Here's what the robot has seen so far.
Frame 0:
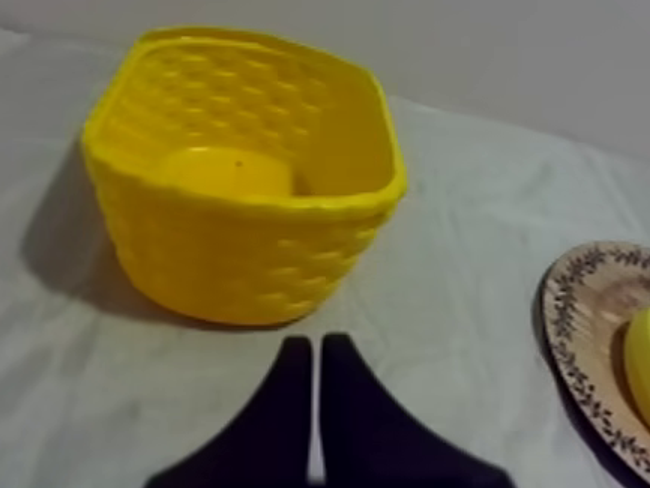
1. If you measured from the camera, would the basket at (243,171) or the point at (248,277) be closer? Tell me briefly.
Closer: the point at (248,277)
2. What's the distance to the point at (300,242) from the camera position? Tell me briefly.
Estimated at 12.3 inches.
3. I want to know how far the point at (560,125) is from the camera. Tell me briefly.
Close to 29.2 inches.
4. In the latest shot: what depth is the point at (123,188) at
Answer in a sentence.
Its depth is about 11.4 inches.
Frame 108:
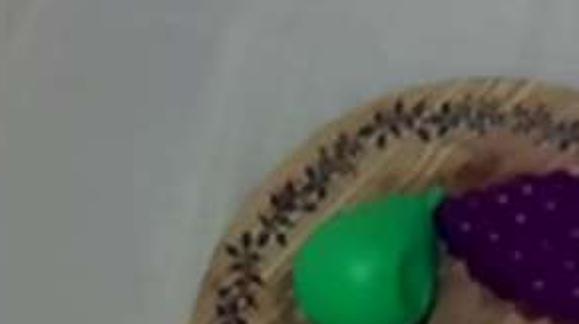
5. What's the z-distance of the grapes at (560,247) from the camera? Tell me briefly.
Approximately 13.3 inches.
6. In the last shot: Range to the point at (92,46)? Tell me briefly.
Close to 21.3 inches.
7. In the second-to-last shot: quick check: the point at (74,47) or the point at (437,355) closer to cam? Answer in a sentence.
Pretty sure it's the point at (437,355).
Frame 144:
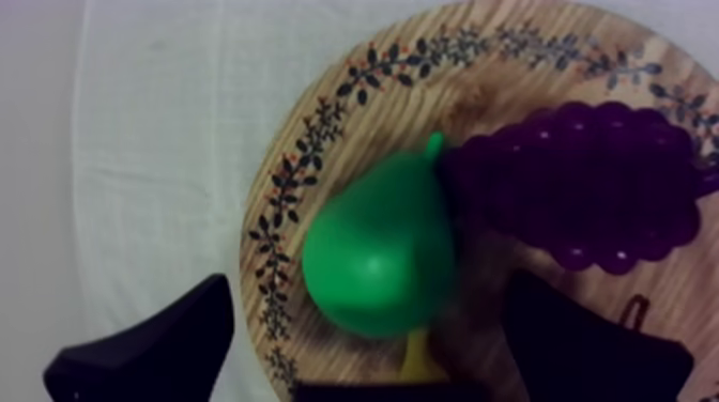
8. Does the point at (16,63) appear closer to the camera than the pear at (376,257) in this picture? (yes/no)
no
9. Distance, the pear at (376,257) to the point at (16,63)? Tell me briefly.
Approximately 14.4 inches.
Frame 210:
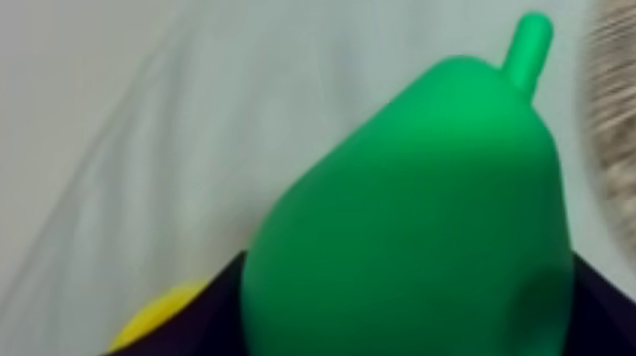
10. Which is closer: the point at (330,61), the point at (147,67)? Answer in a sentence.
The point at (330,61) is nearer.
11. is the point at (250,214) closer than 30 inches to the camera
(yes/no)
yes
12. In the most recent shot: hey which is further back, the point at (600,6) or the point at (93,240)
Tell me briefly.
Probably the point at (93,240).
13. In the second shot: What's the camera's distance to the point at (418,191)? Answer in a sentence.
I'd estimate 16.3 inches.
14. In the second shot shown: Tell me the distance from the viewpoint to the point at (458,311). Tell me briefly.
15.5 inches from the camera.
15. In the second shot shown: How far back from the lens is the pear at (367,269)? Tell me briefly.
14.1 inches or so.
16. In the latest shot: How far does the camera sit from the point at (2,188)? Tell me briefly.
Estimated at 17.9 inches.
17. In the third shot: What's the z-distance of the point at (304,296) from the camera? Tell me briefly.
9.6 inches or so.
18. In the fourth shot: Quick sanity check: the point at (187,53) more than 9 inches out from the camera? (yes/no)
yes
